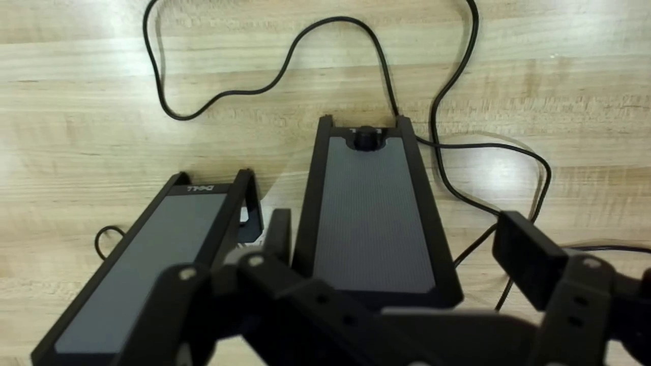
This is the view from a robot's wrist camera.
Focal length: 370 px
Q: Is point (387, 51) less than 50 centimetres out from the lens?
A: yes
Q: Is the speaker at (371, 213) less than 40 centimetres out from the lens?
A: yes
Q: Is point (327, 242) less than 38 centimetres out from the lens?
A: yes
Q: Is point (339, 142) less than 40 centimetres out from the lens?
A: yes
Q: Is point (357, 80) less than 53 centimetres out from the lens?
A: yes
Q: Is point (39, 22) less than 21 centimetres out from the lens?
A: no
